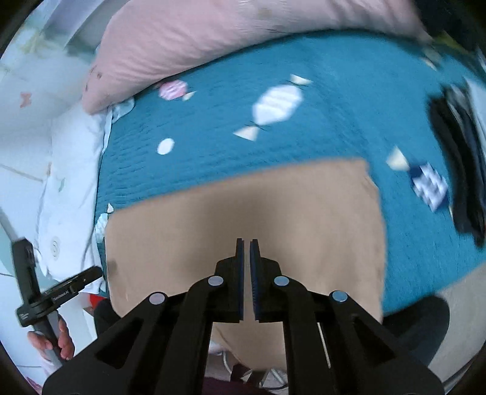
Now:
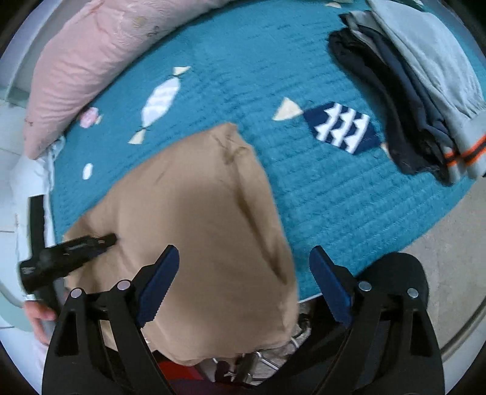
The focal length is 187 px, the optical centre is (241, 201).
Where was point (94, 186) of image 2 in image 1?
[174, 165]
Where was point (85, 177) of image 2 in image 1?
[161, 151]
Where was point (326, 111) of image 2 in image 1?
[421, 167]
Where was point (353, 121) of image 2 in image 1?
[436, 182]
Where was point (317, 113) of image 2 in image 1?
[415, 168]
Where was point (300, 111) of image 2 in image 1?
[404, 162]
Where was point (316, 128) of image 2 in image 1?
[413, 180]
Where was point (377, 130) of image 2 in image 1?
[449, 195]
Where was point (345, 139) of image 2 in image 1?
[430, 196]
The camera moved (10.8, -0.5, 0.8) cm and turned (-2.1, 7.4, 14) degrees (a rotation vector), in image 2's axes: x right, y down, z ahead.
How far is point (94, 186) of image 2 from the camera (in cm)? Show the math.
Same point in image 1: (174, 165)
Lens distortion: too large to triangulate
Depth: about 26.1 cm
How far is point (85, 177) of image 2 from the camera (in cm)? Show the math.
Same point in image 1: (161, 151)
Lens distortion: too large to triangulate
Depth: about 27.1 cm
